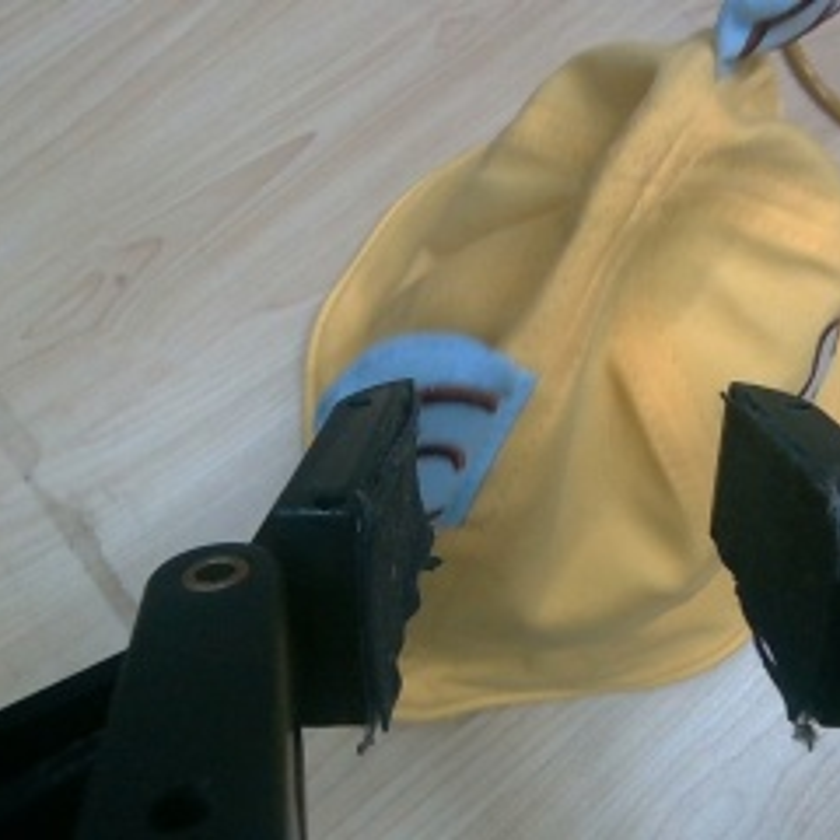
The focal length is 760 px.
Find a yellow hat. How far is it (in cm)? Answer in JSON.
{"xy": [607, 271], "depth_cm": 16.5}
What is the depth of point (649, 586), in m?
0.184
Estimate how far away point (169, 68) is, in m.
0.309
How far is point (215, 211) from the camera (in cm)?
29.0
